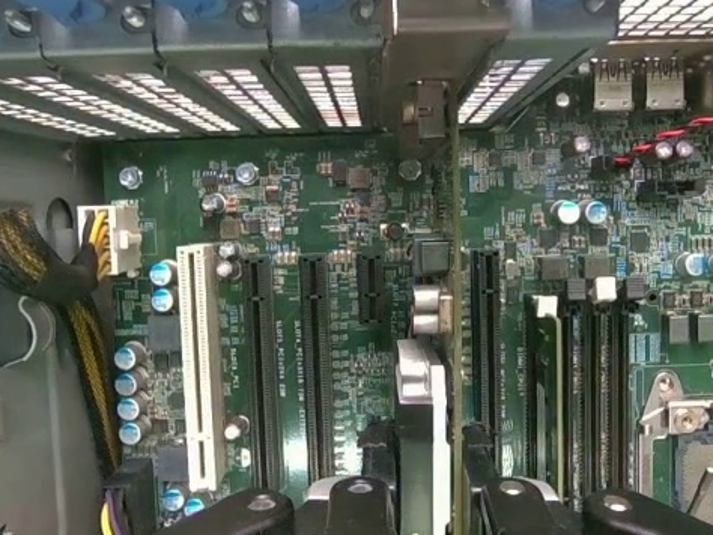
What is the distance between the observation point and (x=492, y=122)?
197mm

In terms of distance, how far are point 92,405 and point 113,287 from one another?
1.64 inches

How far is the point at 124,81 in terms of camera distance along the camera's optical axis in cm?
12.9

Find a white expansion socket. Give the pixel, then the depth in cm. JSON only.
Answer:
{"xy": [197, 349], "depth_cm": 21.1}

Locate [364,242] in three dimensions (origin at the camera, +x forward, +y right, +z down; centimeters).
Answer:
(21.6, 0.3, -0.9)

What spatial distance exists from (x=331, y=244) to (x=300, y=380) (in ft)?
0.169

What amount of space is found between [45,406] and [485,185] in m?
0.163

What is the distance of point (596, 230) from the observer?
211 mm

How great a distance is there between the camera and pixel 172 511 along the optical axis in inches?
8.69

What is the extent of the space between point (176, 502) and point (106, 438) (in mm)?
34

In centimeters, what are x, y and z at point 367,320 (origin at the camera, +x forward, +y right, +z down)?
(21.1, 0.4, 1.9)

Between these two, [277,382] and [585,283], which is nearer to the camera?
[585,283]

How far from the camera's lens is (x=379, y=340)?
21.9cm

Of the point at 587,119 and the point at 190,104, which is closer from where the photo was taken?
the point at 190,104

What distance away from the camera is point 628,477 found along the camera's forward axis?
0.712ft

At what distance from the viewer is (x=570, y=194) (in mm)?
211

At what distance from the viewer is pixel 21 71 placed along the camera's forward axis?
0.116 m

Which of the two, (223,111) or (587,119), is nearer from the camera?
(223,111)

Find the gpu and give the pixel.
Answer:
(421,406)
